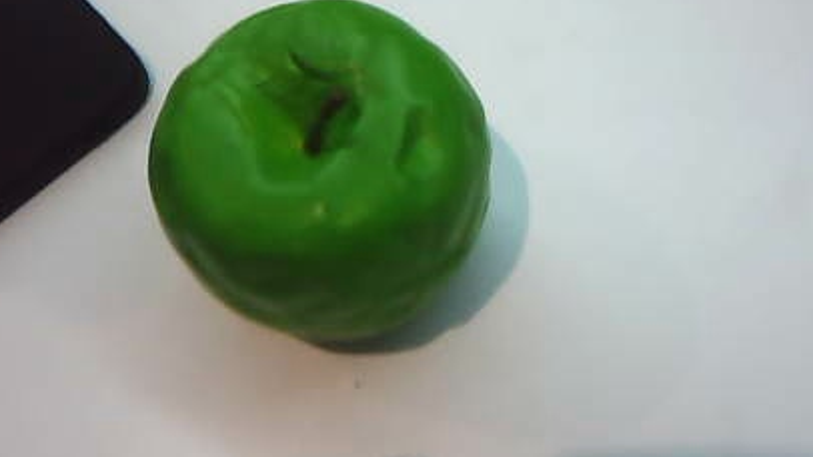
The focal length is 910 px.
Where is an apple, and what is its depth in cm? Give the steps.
Location: (319, 171)
Opposite edges: (174, 80), (468, 252)
Size in the image = √((468 - 174)² + (252 - 80)²) = 341 px
Actual size ≈ 7.9 cm
Depth = focal length × actual size / size in the image = 910 × 7.9 / 341 = 21.1 cm
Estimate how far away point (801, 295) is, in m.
0.25
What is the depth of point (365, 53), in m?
0.20
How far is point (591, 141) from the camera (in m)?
0.27
